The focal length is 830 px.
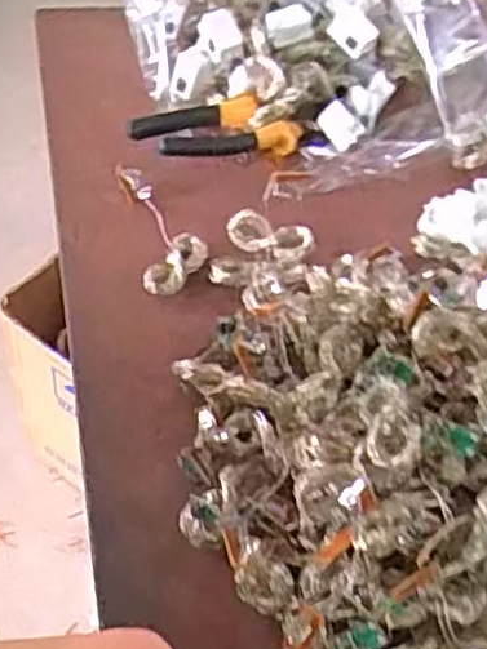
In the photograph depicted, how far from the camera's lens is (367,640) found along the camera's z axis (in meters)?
0.311

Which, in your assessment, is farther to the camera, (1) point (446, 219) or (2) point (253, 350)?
(1) point (446, 219)

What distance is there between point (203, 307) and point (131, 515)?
0.469 ft

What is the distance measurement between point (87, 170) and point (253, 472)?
0.232 m

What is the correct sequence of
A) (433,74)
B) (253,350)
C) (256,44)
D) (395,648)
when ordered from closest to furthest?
(395,648) → (253,350) → (433,74) → (256,44)

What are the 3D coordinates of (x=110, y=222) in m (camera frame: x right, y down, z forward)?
(-0.079, -0.059, 0.499)

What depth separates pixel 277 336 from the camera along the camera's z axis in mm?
423

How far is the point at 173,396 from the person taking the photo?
1.372 ft

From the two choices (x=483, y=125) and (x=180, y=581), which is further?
(x=483, y=125)

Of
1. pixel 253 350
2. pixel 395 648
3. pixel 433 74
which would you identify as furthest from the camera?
pixel 433 74

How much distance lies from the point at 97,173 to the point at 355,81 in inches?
7.30

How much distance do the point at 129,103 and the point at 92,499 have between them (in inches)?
10.90

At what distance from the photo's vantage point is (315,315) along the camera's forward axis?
0.436 metres

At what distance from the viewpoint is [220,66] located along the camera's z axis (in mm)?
549

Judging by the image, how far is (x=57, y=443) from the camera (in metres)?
1.144

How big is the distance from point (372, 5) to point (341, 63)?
0.143ft

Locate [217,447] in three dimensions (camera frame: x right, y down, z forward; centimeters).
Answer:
(-1.2, 5.8, 38.6)

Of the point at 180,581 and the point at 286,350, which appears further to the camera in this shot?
the point at 286,350

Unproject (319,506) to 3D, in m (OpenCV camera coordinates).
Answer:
(0.032, 0.077, 0.343)

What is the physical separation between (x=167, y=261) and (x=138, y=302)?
1.10 inches

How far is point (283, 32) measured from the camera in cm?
55.5

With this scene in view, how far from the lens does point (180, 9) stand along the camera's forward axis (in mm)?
581

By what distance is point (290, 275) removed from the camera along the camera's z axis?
0.475 metres
